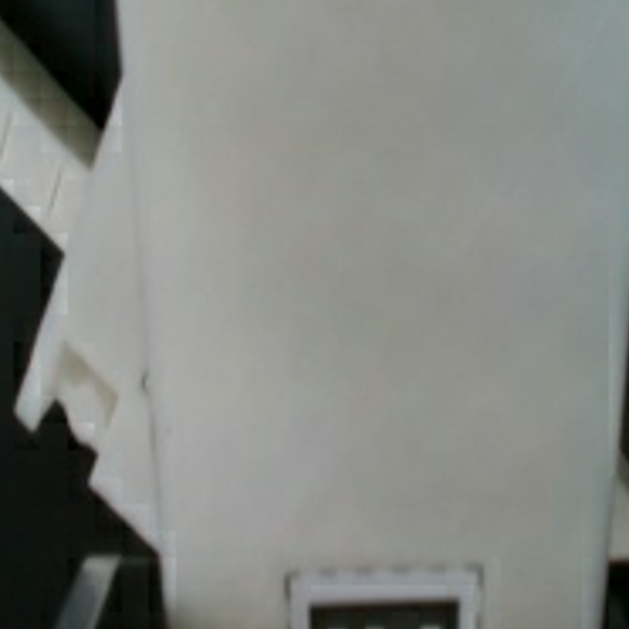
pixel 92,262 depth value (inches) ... 3.7
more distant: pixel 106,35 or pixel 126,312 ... pixel 106,35
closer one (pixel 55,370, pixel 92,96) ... pixel 55,370
